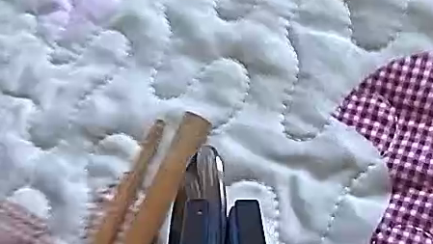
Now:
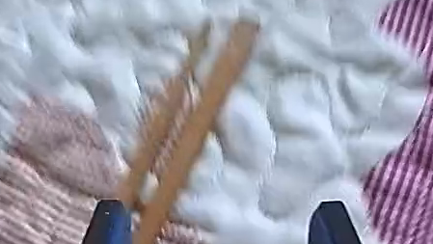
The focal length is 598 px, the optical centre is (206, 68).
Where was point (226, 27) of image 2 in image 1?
[174, 126]
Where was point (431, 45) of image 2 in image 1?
[399, 139]
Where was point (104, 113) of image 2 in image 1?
[56, 219]
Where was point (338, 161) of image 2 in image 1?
out of view
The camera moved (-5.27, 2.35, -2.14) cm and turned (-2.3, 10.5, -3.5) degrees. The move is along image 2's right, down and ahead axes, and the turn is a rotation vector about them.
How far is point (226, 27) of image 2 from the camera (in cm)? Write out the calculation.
Same point in image 1: (174, 126)
Lens distortion: small
Without the rotation = (174, 126) rotated by (2.3, -10.5, 3.5) degrees = (59, 98)
Parallax in x = 59 - 226 = -167 px
Pixels from centre = 59 - 206 = -147 px
Depth = (focal length * move right - pixels from centre * move ahead) / parallax = (598 * (-5.27) - (-147) * (-2.14)) / (-167) = (-3151.46 - 314.58) / (-167) = -3466.04 / (-167) = 20.8 cm
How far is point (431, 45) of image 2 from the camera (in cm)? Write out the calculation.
Same point in image 1: (399, 139)
Lens distortion: too large to triangulate
Depth by eye: about 19.0 cm
